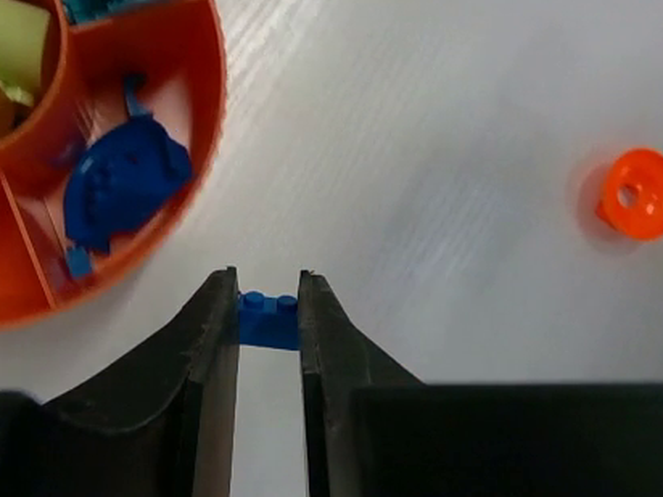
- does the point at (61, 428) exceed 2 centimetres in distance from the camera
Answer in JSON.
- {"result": true}
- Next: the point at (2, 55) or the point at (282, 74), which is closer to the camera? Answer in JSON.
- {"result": "point at (2, 55)"}
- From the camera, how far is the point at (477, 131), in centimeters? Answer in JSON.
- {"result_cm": 31.8}
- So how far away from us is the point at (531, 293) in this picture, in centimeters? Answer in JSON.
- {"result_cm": 32.8}
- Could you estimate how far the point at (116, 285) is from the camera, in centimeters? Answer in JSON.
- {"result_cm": 26.7}
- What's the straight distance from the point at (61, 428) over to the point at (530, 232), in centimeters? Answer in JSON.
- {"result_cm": 31.1}
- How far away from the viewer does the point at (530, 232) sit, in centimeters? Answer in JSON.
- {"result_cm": 32.8}
